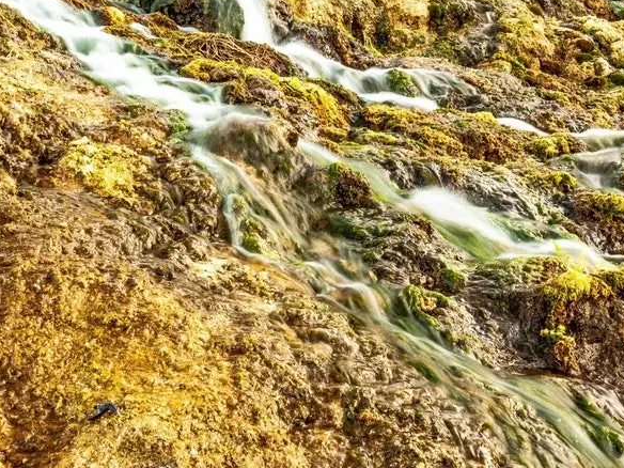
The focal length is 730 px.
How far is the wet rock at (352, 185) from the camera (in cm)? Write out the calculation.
Opposite edges: (328, 166), (378, 206)
Actual size ~ 31.7 cm
Size in the image = sqrt((378 - 328)**2 + (206 - 166)**2) = 64 px
Distance = focal length * actual size / size in the image = 730 * 31.7 / 64 = 361.6 cm
